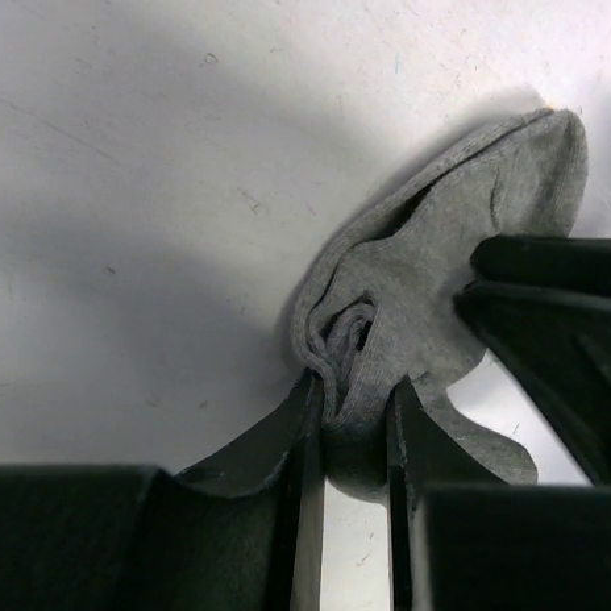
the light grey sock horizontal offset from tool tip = Right by 0.3 centimeters.
